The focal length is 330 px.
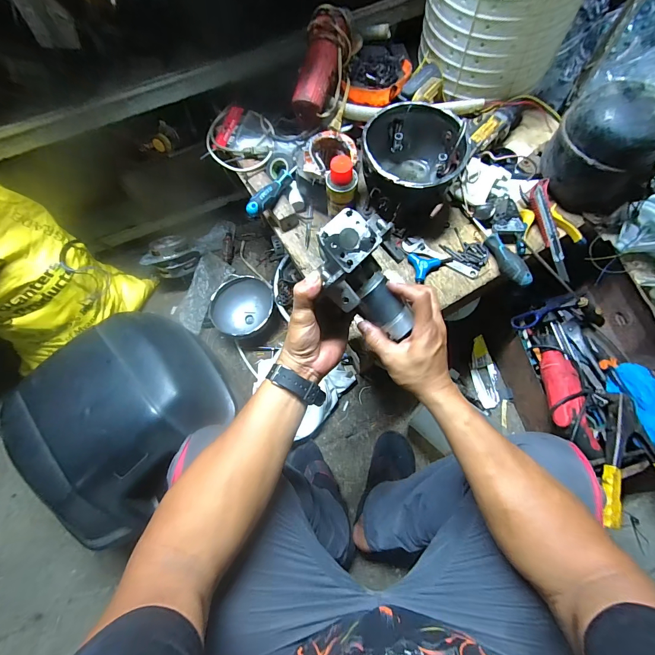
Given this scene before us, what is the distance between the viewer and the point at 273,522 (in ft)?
1.409

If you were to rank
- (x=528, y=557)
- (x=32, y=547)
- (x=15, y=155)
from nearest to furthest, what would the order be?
(x=528, y=557) → (x=15, y=155) → (x=32, y=547)

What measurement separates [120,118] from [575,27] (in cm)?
110.1

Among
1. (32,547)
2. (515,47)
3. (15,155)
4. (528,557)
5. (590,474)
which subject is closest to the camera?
(528,557)

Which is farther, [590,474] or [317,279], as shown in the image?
[590,474]

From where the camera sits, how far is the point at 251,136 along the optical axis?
0.687 m

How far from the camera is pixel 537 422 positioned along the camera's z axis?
757 millimetres

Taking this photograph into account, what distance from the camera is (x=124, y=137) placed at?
2.515ft

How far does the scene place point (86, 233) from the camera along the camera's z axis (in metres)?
0.882

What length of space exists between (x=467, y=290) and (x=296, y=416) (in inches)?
15.67

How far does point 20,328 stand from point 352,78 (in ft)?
2.940

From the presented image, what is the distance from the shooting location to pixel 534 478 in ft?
1.173

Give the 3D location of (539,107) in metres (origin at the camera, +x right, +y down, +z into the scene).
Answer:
(0.456, -0.474, 0.712)

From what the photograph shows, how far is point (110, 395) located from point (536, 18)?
3.261 ft

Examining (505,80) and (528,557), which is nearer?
(528,557)

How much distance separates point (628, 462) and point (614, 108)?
70.0 cm

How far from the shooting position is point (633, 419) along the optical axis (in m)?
0.660

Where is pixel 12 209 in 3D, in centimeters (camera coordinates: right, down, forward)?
(-63.9, -23.9, 66.9)

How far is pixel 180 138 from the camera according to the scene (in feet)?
2.734

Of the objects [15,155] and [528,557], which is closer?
[528,557]

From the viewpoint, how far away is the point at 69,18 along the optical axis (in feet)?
1.966

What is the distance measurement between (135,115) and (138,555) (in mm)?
855

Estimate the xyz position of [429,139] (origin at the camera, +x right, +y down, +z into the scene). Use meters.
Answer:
(0.198, -0.366, 0.641)
